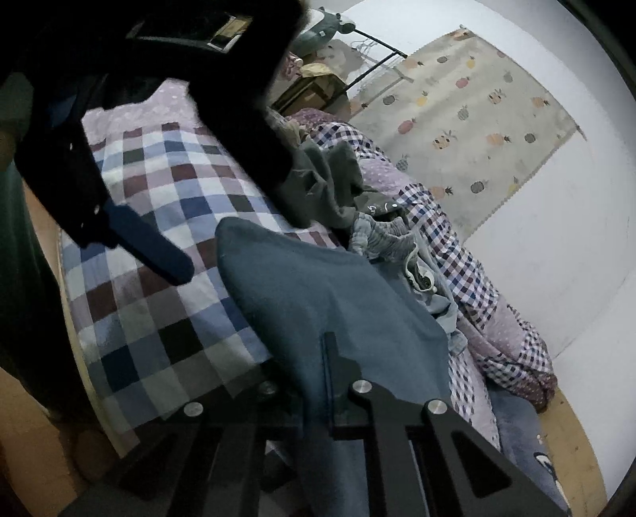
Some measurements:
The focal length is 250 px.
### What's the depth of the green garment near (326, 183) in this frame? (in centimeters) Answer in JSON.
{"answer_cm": 26}

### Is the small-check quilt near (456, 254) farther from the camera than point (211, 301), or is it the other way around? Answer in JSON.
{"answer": "small-check quilt near (456, 254)"}

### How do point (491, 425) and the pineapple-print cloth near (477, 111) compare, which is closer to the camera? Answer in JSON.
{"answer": "point (491, 425)"}

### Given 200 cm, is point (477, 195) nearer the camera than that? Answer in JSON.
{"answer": true}

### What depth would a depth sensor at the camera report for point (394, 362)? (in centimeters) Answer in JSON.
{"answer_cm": 18}

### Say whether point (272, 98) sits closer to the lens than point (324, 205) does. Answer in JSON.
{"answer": false}

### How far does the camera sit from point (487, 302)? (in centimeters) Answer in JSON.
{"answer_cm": 80}

